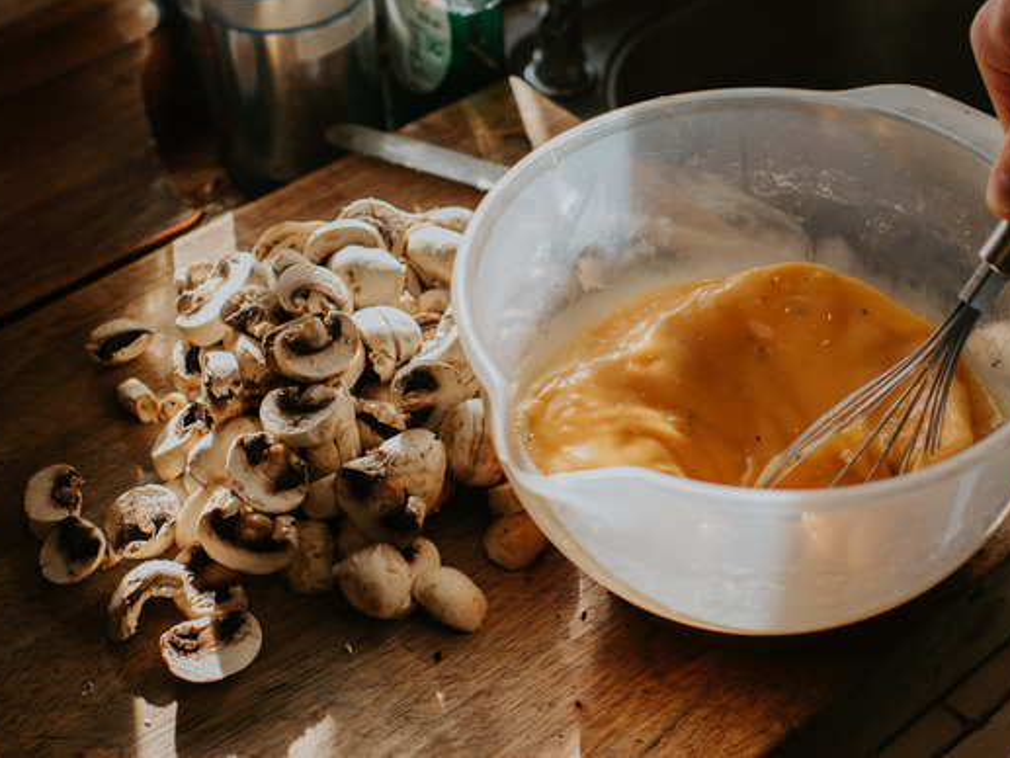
> what length is the sliced mushroom @ x=211, y=645
Answer in a sentence.
I'd say 3.9 centimeters.
> Report the longest visible dimension of the mushroom slice with dark gills @ x=245, y=534. Answer in a sentence.
It comes to about 4.0 centimeters.
> When you look at this picture and think about how far things are from the camera, which would you say is nearer, the mushroom slice with dark gills @ x=245, y=534 or the kitchen knife @ x=417, y=155? Answer in a sentence.
The mushroom slice with dark gills is in front.
